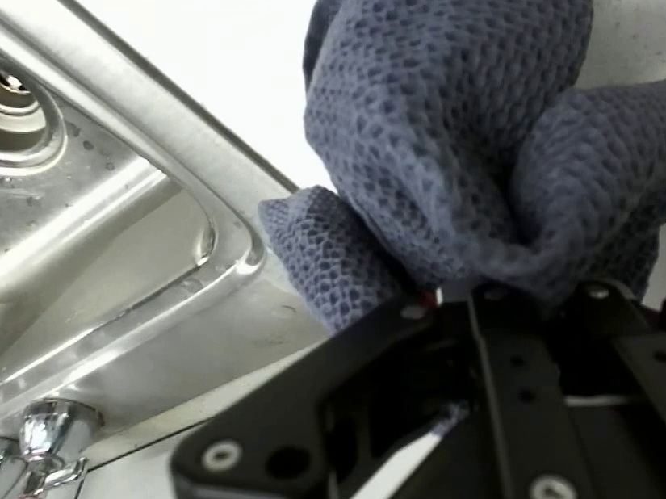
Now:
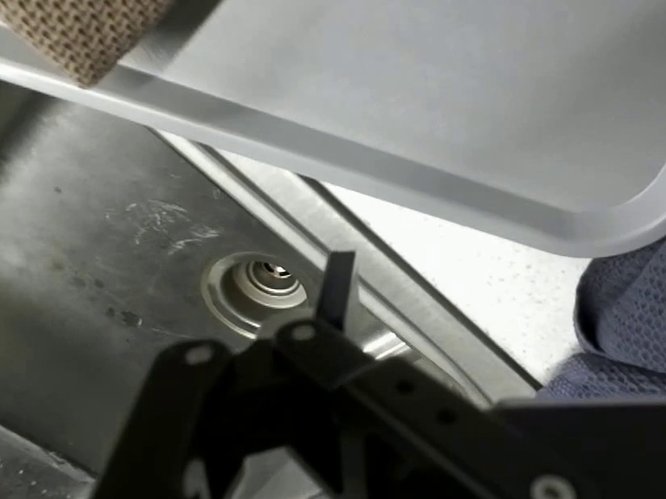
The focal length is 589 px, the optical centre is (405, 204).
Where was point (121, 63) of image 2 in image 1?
out of view
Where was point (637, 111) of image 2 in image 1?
out of view
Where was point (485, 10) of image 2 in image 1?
out of view
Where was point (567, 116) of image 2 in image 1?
out of view
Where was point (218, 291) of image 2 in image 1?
out of view
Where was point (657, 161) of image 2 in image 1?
out of view
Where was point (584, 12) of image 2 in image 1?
out of view
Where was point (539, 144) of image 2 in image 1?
out of view
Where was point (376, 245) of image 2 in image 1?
out of view
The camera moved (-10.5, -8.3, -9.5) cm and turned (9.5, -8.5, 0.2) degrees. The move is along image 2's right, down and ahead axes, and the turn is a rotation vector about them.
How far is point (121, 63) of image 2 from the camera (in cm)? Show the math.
In image 1: out of view, so can't triangulate
Depth by eye ≈ 29.3 cm
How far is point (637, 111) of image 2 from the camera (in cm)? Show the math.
In image 1: out of view, so can't triangulate
Depth by eye ≈ 28.6 cm
